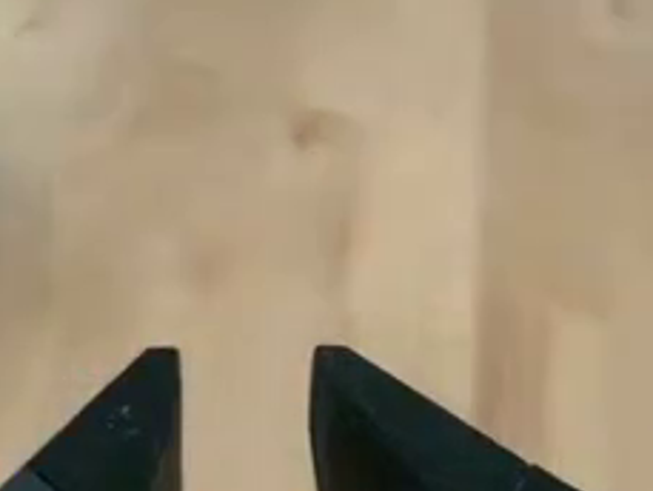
Weighing pixel 249,398 against pixel 195,67 for camera distance, the nearer is pixel 249,398.
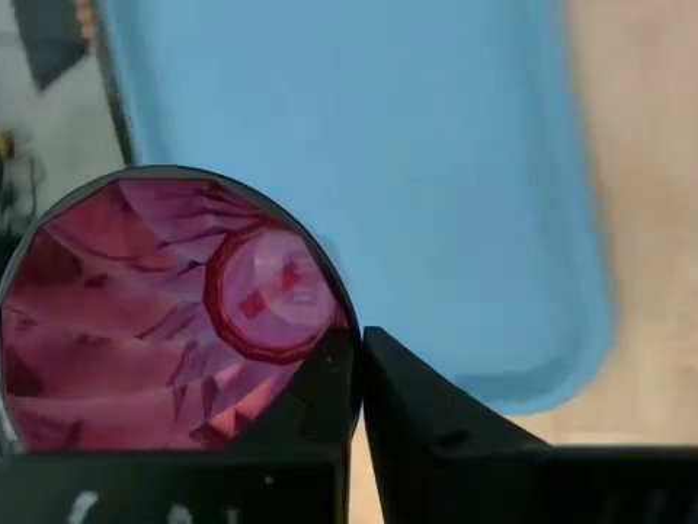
Weighing pixel 342,339 against pixel 435,83 for camera distance, the nearer is pixel 342,339.
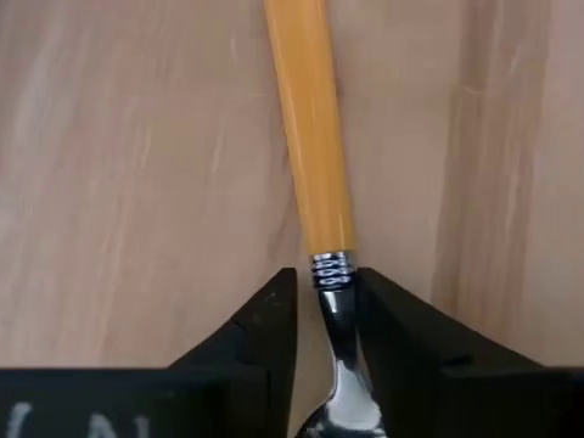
Weighing pixel 228,335 against pixel 498,217 for camera distance, the nearer is pixel 228,335.
